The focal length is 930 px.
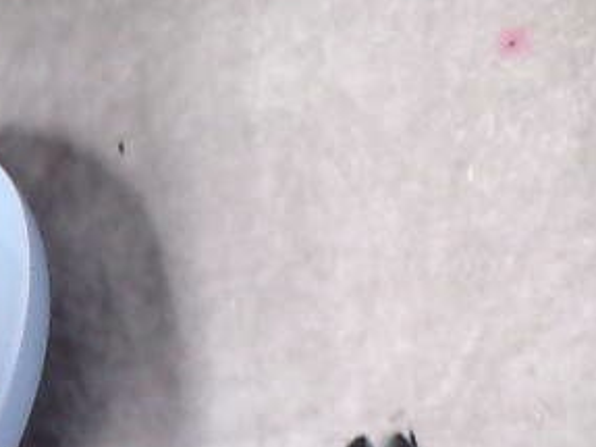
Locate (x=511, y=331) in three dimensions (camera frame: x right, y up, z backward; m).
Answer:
(0.067, -0.034, -0.289)

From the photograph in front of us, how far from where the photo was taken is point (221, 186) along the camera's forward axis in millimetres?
352

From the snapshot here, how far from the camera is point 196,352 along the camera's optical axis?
345 mm

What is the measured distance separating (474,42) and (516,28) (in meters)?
0.015

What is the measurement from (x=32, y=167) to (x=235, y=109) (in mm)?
99

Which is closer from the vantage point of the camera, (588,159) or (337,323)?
(588,159)

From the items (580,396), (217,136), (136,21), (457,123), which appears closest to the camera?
(580,396)

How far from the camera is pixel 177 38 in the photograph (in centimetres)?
37.4

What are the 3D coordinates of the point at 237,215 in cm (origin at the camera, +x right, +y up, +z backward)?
(-2.2, 0.3, -34.6)

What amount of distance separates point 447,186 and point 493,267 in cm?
3.2

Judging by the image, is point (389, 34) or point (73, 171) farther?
point (73, 171)

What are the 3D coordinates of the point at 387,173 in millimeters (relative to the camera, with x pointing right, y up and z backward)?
(31, 17, -319)

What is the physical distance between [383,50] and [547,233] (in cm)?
8.9

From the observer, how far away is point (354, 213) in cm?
32.3

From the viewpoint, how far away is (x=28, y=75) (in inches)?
16.11

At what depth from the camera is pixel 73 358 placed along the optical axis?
0.372m

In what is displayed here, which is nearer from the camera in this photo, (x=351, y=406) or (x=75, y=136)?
(x=351, y=406)

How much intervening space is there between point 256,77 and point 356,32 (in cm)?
4.2

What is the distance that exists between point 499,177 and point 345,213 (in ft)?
0.183

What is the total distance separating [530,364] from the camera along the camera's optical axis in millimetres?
284

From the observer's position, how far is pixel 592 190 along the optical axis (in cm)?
28.4

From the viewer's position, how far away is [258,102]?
1.148 feet

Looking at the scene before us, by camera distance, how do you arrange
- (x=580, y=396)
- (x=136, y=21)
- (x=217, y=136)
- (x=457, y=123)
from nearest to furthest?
(x=580, y=396), (x=457, y=123), (x=217, y=136), (x=136, y=21)
